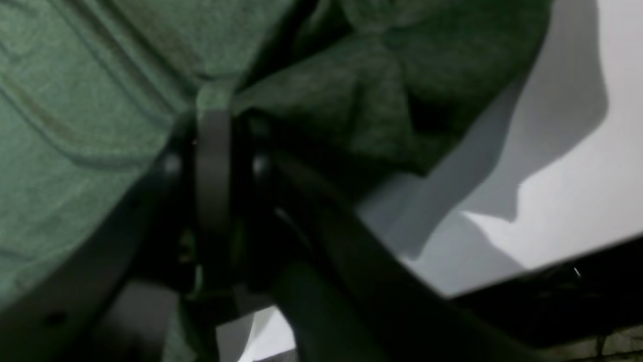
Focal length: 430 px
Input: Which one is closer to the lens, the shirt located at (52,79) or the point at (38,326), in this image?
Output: point at (38,326)
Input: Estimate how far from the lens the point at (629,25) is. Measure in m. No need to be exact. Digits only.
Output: 0.13
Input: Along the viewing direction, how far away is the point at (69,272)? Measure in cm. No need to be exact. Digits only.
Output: 6
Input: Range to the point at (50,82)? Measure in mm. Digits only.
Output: 265
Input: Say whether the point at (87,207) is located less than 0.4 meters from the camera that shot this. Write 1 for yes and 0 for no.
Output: 1
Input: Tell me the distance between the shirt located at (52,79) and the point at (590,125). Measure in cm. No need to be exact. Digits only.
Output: 29
